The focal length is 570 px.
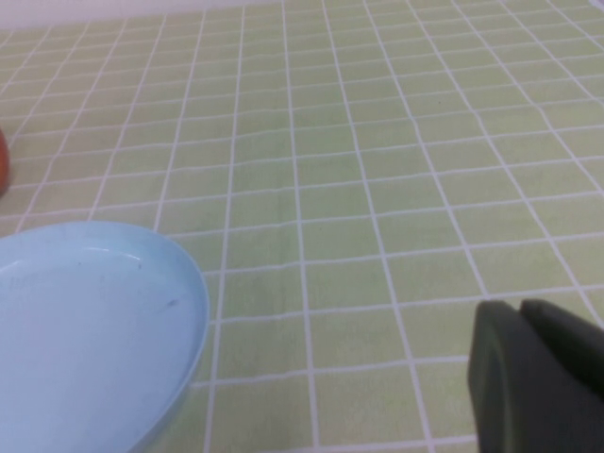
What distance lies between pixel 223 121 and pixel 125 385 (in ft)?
0.857

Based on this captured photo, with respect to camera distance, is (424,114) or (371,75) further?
(371,75)

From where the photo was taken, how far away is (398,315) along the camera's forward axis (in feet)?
1.002

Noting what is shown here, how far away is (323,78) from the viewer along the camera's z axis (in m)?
0.525

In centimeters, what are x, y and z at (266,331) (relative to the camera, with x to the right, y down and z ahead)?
(-1.8, 4.9, 30.4)

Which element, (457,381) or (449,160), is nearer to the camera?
(457,381)

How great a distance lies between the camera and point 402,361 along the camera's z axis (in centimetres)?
28.3

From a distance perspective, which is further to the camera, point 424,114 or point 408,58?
point 408,58

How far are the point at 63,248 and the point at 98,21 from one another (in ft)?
1.415

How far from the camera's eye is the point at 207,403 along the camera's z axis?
10.74 inches

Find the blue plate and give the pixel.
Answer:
[85, 320]

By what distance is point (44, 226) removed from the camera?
389 millimetres

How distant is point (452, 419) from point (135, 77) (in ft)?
1.455

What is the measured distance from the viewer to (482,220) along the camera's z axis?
358 millimetres

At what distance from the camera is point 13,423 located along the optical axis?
273 mm

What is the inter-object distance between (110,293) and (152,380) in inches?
2.80

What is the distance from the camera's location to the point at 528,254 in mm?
333

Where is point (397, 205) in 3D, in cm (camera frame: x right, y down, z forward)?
(6.4, -2.2, 37.7)
